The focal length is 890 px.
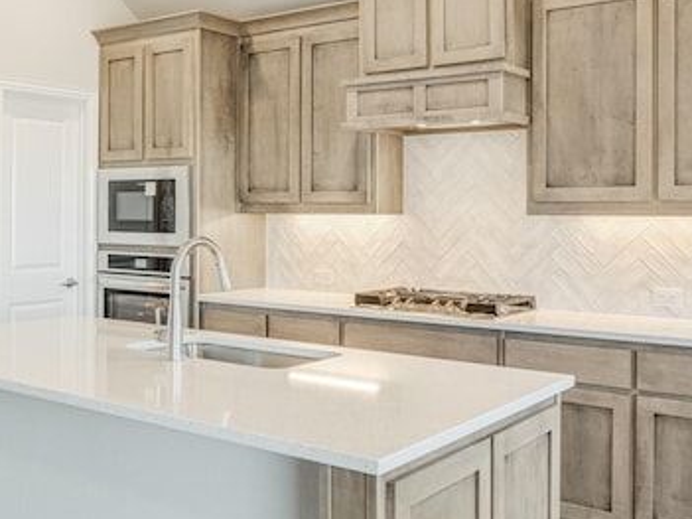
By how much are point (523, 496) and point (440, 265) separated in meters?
2.58

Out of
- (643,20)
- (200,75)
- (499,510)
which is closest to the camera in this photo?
(499,510)

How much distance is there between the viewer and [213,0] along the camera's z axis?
535cm

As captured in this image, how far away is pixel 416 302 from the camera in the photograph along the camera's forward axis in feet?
14.6

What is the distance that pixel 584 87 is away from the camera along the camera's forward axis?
4.13m

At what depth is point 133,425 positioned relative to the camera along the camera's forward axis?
254 centimetres

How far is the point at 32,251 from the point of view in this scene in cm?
511

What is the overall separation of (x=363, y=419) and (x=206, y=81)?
3.42 metres

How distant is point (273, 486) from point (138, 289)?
3.20 metres

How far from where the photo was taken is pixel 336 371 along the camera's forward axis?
2.58 meters

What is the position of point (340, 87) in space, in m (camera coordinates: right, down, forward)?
(-0.04, -0.94, 4.91)

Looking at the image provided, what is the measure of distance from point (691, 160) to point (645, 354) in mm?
839

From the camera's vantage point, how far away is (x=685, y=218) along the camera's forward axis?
13.7 feet

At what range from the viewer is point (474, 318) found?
4.10 metres

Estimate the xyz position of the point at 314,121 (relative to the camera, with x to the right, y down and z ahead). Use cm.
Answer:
(-18, -77, 501)

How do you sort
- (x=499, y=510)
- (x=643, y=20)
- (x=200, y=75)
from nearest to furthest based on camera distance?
(x=499, y=510)
(x=643, y=20)
(x=200, y=75)

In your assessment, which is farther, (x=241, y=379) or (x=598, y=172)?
(x=598, y=172)

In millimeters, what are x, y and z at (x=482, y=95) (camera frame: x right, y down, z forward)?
(600, -733, 4092)

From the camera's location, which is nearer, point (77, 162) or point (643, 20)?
point (643, 20)

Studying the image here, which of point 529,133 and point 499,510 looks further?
point 529,133

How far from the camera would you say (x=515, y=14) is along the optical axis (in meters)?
4.11

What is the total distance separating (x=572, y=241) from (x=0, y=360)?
2.88 metres

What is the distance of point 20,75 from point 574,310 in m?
3.28
